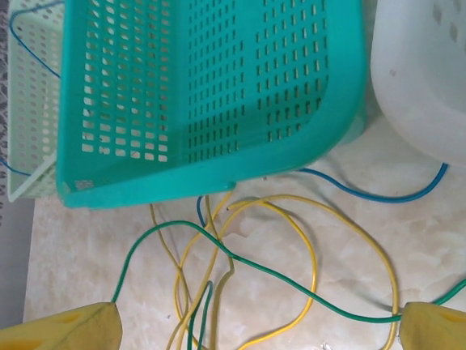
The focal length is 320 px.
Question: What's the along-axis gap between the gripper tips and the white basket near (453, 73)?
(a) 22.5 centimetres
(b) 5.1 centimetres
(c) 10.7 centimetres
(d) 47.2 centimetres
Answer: b

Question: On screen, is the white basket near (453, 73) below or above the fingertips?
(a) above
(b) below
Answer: a

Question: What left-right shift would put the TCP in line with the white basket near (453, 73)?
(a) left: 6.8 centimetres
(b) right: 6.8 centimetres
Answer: b

